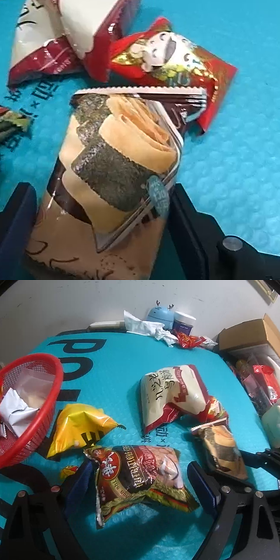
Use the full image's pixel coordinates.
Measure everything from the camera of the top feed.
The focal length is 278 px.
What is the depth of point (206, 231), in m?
0.08
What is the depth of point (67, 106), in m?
0.17
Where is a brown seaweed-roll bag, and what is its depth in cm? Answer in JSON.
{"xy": [115, 178], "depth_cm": 10.6}
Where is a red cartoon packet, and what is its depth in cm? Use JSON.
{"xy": [169, 62], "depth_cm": 12.5}
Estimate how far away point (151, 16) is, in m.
0.19
